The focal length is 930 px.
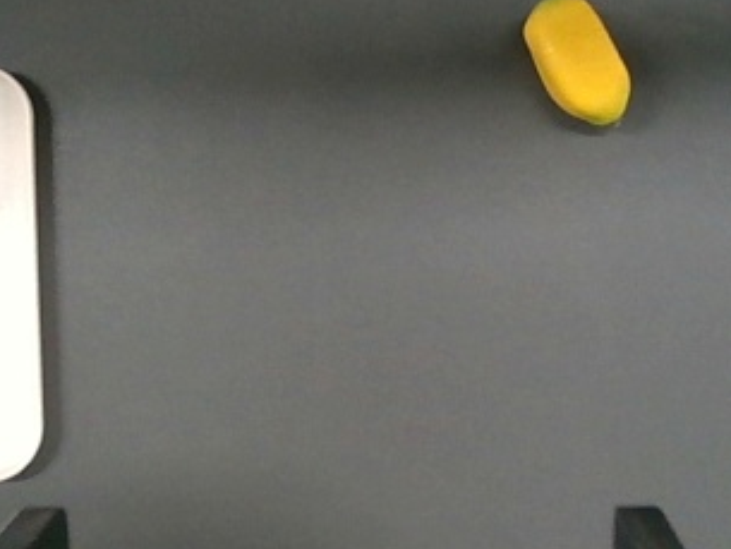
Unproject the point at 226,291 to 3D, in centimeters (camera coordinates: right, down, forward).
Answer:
(-8.9, 1.0, 60.0)

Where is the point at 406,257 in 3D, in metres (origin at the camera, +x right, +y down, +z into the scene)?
(0.026, -0.011, 0.592)

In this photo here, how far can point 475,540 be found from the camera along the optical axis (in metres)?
0.60

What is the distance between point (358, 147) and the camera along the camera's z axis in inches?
23.29

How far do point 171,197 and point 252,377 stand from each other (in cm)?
12.7

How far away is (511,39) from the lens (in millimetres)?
584

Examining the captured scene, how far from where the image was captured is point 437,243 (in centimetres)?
59.1

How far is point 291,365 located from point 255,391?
0.094ft

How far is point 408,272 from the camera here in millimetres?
593

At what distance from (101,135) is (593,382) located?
1.161 ft

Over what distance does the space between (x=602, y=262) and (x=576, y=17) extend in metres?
0.15

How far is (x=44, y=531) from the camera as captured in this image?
0.14m

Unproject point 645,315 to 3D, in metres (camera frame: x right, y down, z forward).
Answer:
(0.178, 0.025, 0.585)

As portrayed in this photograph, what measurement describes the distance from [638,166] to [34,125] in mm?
391

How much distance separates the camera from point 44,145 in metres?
0.60

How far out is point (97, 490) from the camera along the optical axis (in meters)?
0.61

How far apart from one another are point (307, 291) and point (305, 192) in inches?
2.48

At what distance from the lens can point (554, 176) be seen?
58.5 cm
